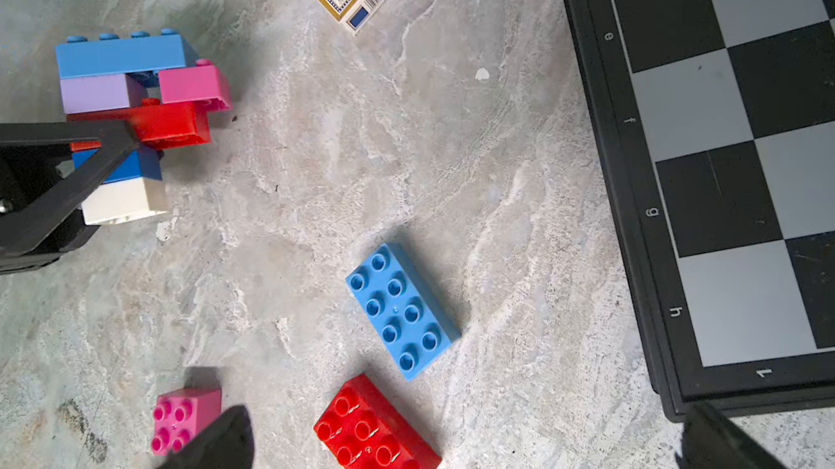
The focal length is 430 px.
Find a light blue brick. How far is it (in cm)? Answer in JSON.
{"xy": [413, 325], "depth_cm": 23.0}
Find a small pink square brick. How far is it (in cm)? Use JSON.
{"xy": [186, 84], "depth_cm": 26.1}
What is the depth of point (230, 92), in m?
0.300
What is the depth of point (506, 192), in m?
0.244
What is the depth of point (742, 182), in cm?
18.1
